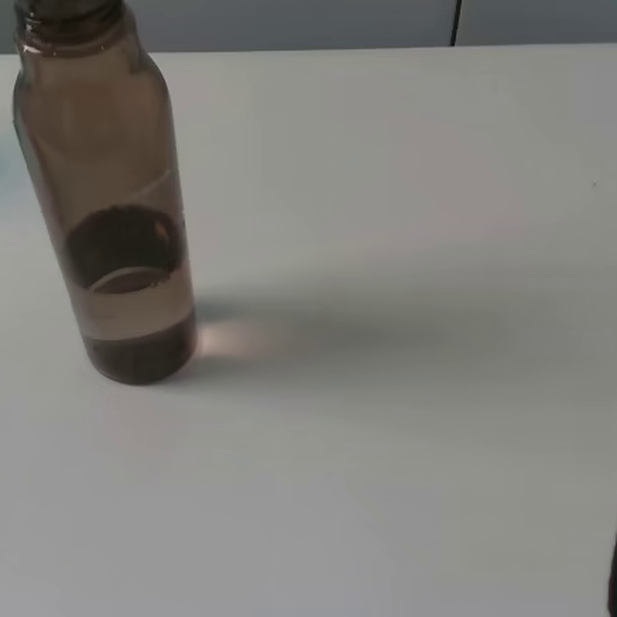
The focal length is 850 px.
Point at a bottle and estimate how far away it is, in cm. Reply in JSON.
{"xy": [105, 194], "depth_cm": 36.6}
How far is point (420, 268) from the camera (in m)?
0.508
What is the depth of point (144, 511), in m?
0.411
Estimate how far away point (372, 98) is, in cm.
62.0
